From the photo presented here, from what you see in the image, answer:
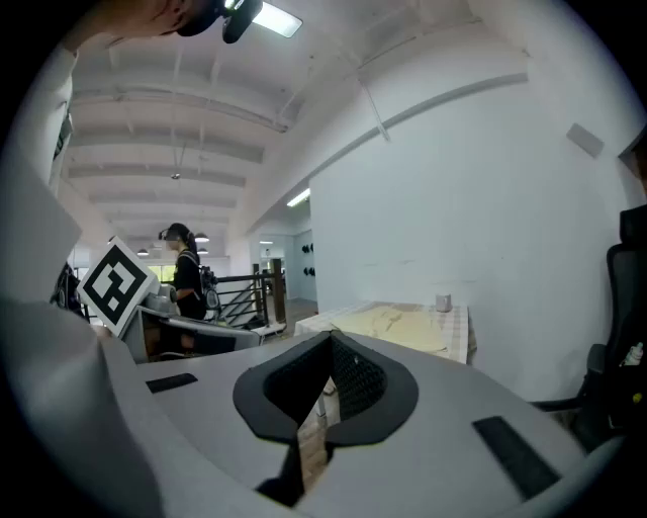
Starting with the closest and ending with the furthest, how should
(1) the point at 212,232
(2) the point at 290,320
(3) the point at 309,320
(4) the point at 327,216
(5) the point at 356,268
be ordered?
(3) the point at 309,320 < (5) the point at 356,268 < (4) the point at 327,216 < (2) the point at 290,320 < (1) the point at 212,232

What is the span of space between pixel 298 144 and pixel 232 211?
4.47 metres

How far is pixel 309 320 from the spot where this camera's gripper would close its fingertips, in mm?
816

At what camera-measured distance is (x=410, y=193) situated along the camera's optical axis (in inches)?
35.64

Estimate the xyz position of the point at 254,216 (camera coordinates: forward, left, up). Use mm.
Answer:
(3172, 1677, 921)

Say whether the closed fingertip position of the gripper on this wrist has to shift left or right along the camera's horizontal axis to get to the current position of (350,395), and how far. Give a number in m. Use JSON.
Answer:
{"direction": "right", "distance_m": 0.020}

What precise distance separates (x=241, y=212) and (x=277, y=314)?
11.299ft

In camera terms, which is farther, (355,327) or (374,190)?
(374,190)

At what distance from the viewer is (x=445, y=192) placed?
745 mm

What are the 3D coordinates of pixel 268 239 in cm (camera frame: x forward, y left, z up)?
(472.9, 195.6, 57.2)

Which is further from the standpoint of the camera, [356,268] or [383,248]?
[356,268]

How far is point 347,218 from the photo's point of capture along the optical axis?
1.32 meters

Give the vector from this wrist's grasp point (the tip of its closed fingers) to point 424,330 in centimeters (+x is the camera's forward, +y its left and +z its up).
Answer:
(42.3, -39.6, -24.7)

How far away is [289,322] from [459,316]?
3.04m

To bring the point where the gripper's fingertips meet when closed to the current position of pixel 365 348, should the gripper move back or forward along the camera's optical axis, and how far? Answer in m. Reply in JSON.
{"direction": "back", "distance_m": 0.030}

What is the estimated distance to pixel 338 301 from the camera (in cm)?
141.3

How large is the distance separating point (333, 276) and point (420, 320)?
0.92 metres

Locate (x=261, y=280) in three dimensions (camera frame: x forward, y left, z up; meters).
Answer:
(2.498, 1.169, -0.413)

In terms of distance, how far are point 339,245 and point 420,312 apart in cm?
87.1

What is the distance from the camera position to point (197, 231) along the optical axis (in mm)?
4421

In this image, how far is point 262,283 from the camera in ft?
8.23

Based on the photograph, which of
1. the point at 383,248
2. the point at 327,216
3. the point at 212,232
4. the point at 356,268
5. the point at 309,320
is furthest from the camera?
the point at 212,232

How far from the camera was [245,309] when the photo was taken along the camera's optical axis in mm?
3100

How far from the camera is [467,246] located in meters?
0.68

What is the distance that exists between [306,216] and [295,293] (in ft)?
8.96

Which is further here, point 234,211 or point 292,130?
point 234,211

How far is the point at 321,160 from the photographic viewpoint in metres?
1.47
